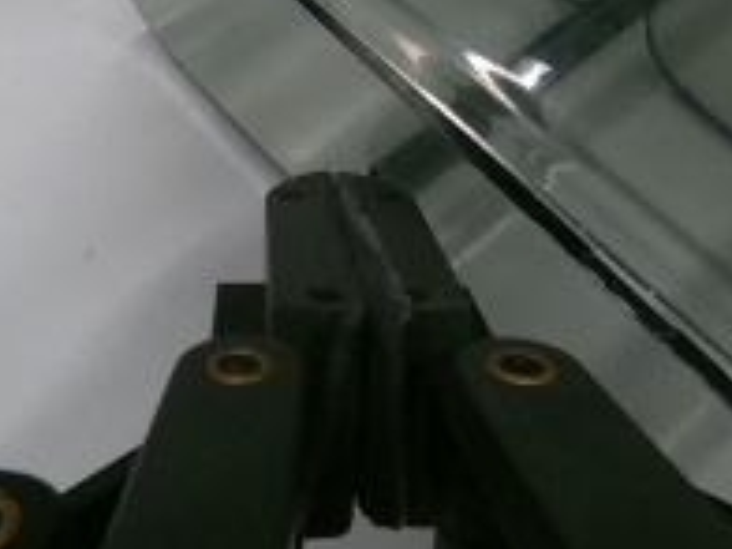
### What's the camera depth reading for point (65, 442)? Answer in centimetres.
11.3

### Depth reading at point (237, 84)? Answer in centimetres.
12.9

### Estimate the true distance between point (595, 461) and point (65, 442). Answer in centimetres.
7.8

